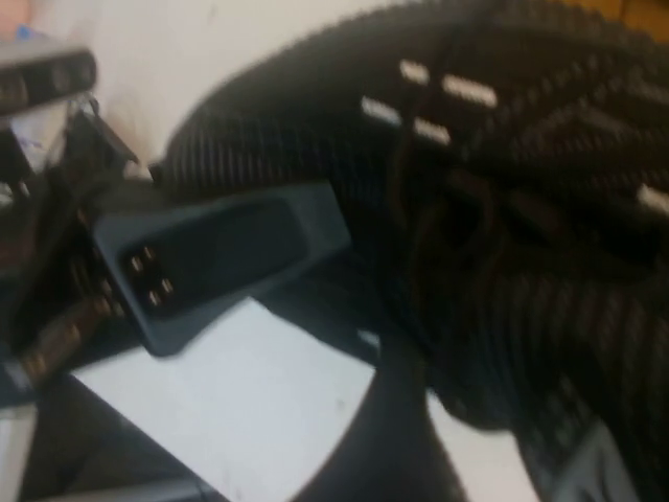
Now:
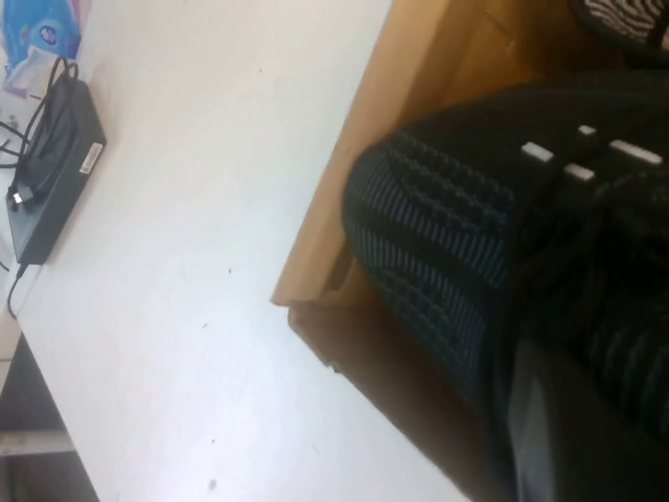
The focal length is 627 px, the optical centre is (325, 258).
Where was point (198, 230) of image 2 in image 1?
hidden
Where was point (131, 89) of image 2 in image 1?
[158, 108]
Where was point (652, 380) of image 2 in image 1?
on the gripper
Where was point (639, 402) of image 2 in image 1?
on the gripper
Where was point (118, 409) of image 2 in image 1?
[211, 383]
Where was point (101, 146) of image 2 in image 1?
[134, 165]
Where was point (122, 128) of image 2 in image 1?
[155, 143]
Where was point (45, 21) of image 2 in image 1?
hidden
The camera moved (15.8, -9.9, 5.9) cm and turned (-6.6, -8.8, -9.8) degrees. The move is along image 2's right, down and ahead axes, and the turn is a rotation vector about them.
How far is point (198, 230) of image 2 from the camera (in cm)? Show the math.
Match in image 1: hidden, so can't triangulate
Estimated depth ≈ 51.9 cm
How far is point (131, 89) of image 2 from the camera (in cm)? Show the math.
Match in image 1: (158, 108)
Lens distortion: small
With the camera's turn undone = (158, 108) rotated by (6.6, 8.8, 9.8) degrees = (287, 16)
Disparity in x = 287 − 131 = 156 px
Pixels from centre = 287 − 325 = -38 px
Depth = (focal length × move right − pixels from centre × move ahead) ÷ disparity = (627 × 15.8 − (-38) × 5.9) ÷ 156 = (9906.6 − (-224.2)) ÷ 156 = 10130.8 ÷ 156 = 64.9 cm
